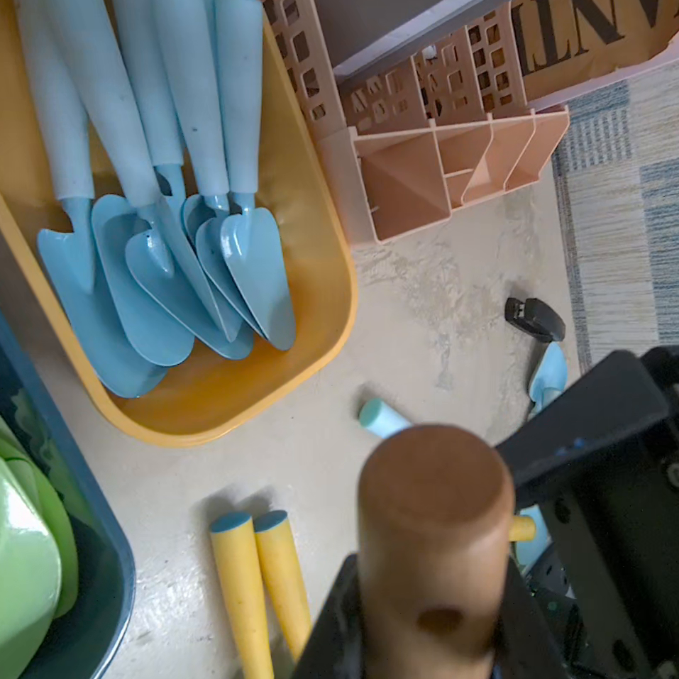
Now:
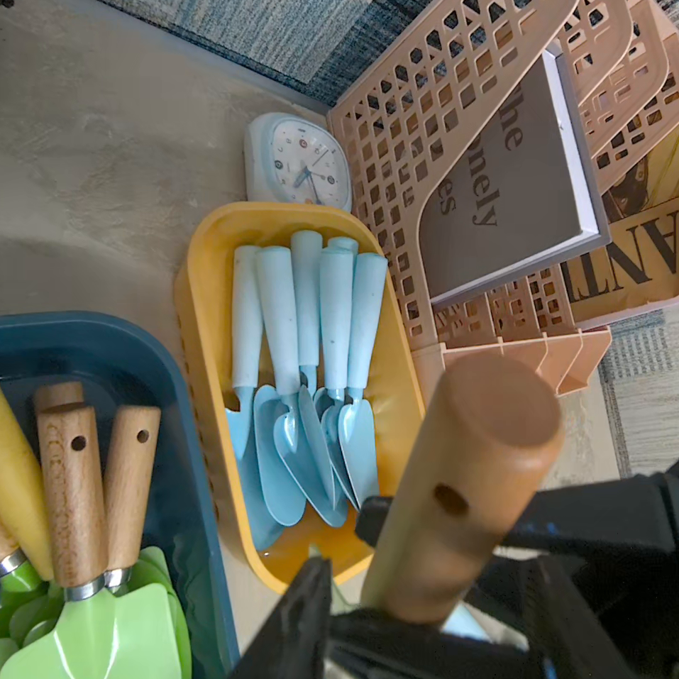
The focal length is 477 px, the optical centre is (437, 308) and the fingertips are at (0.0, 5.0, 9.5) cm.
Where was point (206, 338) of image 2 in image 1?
out of view
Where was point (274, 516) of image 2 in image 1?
[147, 357]
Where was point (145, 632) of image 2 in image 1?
out of view
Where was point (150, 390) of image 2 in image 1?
out of view
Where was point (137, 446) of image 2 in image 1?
out of view
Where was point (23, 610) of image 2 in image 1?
out of view
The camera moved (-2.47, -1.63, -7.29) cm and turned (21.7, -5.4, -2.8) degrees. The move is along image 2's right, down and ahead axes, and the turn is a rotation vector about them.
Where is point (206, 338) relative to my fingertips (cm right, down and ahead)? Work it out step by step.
Match in image 1: out of view, so can't triangulate
Estimated depth ≈ 28.0 cm
Right of the camera = (x − centre x) × depth ÷ focal length = (206 − 437) × 28.0 ÷ 477 = -13.6 cm
Down from the camera = (y − centre y) × depth ÷ focal length = (338 − 308) × 28.0 ÷ 477 = 1.8 cm
From the fingertips = (right, down, depth) − fingertips = (-13.6, 1.8, 28.0) − (0.0, 5.0, 9.5) = (-13.6, -3.2, 18.5) cm
Between the fingers? no
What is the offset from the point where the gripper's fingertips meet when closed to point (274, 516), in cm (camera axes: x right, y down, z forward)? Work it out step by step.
Match in image 1: (147, 357)
Lens distortion: small
Corrected for the turn = (147, 357) rotated by (-21.7, 5.4, 2.8) degrees = (171, 533)
Disparity in x = 171 − 274 = -103 px
Pixels from centre = 171 − 437 = -266 px
Depth = (focal length × move right − pixels from centre × move ahead) ÷ disparity = (477 × (-2.47) − (-266) × (-7.29)) ÷ (-103) = (-1178.19 − 1939.14) ÷ (-103) = -3117.33 ÷ (-103) = 30.3 cm
Right of the camera ≈ -10.4 cm
Down from the camera ≈ 12.4 cm
From the fingertips = (right, down, depth) − fingertips = (-10.4, 12.4, 30.3) − (0.0, 5.0, 9.5) = (-10.4, 7.4, 20.8) cm
Between the fingers? no
